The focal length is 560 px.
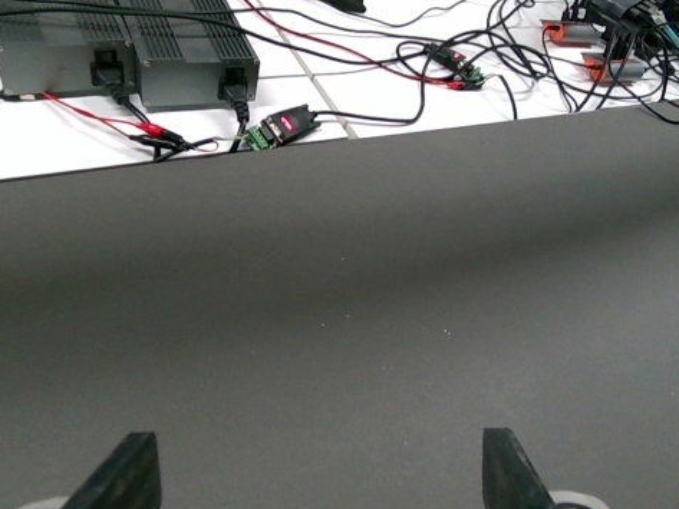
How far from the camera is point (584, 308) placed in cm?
52.2

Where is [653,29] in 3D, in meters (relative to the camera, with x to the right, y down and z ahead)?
(0.532, -0.381, 0.916)

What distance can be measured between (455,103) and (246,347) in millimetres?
457

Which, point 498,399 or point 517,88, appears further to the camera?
point 517,88

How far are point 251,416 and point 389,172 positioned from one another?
307 millimetres

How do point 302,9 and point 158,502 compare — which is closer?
point 158,502

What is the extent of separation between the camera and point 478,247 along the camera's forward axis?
1.786ft

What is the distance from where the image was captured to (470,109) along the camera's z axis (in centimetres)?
71.7

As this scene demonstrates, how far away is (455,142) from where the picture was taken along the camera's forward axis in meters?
0.65

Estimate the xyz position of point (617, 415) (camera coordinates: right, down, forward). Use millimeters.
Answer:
(231, 134, 451)

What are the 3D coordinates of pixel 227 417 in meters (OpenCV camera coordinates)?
(-0.076, 0.111, 0.379)

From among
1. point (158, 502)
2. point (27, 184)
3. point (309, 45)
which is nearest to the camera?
point (158, 502)

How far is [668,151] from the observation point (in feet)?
2.48

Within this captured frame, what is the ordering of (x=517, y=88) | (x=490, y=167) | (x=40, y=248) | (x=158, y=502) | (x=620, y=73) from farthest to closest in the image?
(x=620, y=73), (x=517, y=88), (x=490, y=167), (x=40, y=248), (x=158, y=502)

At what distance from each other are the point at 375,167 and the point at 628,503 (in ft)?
1.24

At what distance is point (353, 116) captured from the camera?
2.121 feet

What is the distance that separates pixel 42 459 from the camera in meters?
0.34

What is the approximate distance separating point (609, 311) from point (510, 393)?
160 mm

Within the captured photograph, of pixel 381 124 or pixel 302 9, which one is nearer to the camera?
pixel 381 124

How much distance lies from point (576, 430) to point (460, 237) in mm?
206

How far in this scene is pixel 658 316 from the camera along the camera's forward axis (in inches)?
21.25

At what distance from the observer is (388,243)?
521 millimetres

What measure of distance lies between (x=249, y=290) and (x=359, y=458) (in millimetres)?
157
